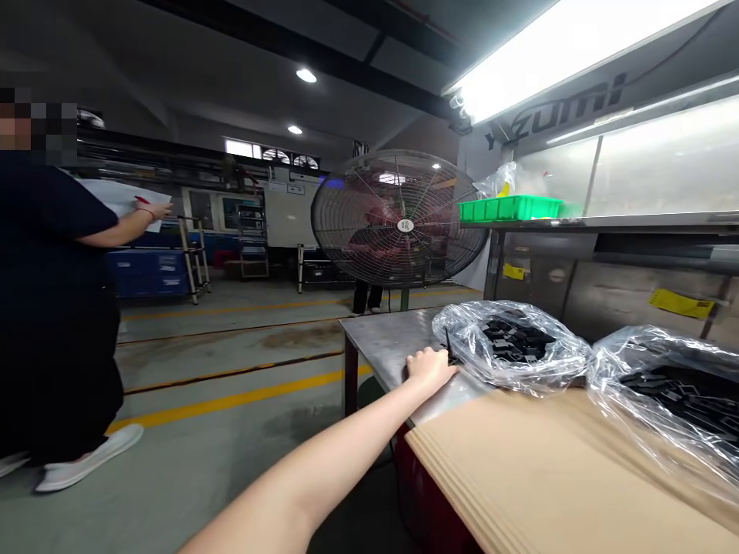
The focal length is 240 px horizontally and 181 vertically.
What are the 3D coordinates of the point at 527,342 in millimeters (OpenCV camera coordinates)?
(309, 175, 422)

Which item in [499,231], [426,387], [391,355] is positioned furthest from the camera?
[499,231]

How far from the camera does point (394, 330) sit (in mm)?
640

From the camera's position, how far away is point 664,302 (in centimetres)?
35.6

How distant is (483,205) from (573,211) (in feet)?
0.78

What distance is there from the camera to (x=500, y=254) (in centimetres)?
77.7

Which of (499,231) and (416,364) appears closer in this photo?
(416,364)

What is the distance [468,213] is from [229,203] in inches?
239.54

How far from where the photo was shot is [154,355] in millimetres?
2340

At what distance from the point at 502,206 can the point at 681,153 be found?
1.137ft

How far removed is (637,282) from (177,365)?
2621 millimetres

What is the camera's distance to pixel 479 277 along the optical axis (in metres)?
1.02

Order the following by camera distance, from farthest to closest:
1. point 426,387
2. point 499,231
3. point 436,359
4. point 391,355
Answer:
point 499,231
point 391,355
point 436,359
point 426,387

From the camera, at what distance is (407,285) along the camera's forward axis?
45.26 inches

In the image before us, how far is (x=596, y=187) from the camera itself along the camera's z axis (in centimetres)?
46.8

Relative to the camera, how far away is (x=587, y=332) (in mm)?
552

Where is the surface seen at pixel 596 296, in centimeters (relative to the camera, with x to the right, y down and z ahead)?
(56.5, 6.8, 49.4)

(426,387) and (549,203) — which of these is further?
(549,203)

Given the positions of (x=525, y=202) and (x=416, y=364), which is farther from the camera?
(x=525, y=202)

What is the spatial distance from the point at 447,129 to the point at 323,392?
5.52 meters

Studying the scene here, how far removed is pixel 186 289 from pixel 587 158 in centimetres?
413.3

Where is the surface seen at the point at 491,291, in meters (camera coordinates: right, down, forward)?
(0.441, 0.072, 0.815)

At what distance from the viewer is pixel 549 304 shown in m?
0.60
